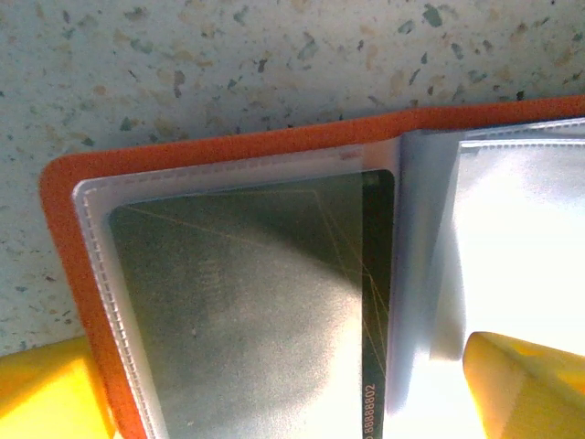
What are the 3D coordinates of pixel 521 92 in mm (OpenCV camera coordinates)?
(54, -30, 83)

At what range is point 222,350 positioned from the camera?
0.270 feet

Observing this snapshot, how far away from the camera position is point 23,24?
0.212 feet

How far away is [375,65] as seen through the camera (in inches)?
2.98

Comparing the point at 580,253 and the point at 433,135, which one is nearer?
the point at 433,135

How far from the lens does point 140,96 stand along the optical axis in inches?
2.82

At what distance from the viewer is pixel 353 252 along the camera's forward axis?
0.080 meters

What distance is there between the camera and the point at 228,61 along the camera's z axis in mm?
72

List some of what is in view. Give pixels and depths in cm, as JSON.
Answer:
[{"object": "dark card", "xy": [247, 301], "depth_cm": 7.9}]

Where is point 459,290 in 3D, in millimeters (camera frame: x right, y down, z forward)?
(42, 18, 89)

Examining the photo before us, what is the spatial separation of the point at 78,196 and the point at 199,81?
0.032 meters

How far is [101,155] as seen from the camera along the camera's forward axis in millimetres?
66

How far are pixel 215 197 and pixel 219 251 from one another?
1.2cm

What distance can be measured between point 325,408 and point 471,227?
0.060 metres

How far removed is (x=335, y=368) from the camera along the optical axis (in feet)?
0.296

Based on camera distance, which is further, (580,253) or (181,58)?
(580,253)

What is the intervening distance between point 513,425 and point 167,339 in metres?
0.076
